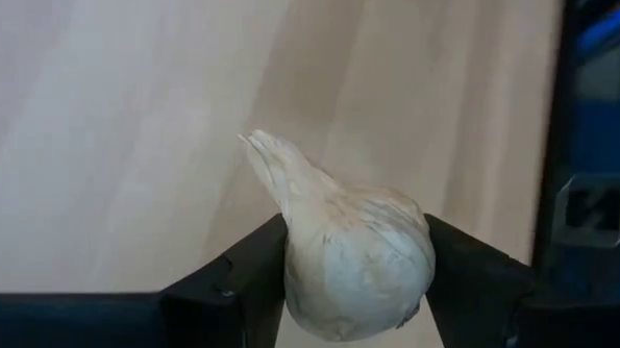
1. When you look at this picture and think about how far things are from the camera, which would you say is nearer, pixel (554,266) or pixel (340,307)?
Pixel (340,307).
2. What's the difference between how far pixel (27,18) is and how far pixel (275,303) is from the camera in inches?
2.5in.
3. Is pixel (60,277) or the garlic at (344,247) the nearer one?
The garlic at (344,247).
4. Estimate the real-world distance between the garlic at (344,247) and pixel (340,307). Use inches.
0.6in.
